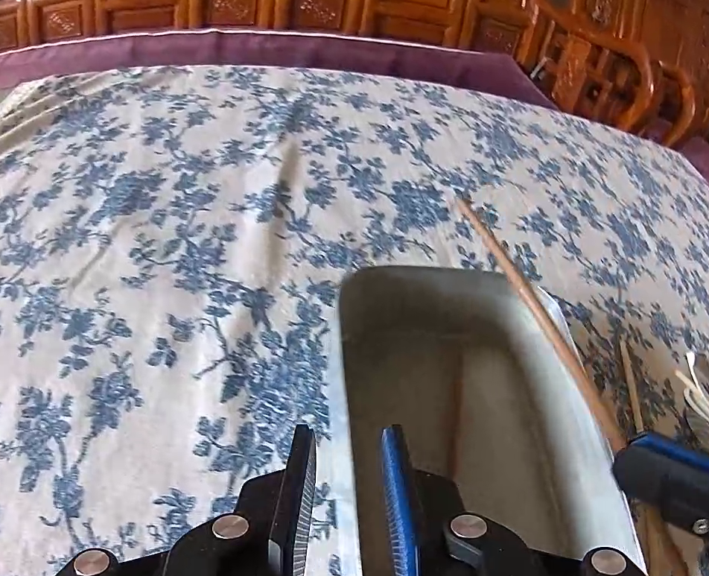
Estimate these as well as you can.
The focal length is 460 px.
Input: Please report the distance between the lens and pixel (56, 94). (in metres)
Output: Pixel (56, 94) sits about 0.431 m away.
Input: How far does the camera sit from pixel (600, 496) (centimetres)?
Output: 17.3 cm or so.
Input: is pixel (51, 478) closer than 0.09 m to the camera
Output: No.
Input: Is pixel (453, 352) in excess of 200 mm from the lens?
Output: Yes.
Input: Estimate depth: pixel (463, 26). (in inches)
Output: Pixel (463, 26) sits about 41.8 in away.
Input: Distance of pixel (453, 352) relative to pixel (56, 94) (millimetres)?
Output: Best guess: 526 mm.
